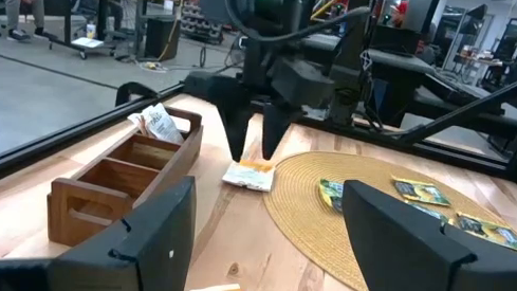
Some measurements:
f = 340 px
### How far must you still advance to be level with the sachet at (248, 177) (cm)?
37.3 cm

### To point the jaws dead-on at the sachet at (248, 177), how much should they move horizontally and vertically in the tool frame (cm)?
0.3 cm left, then 18.7 cm down

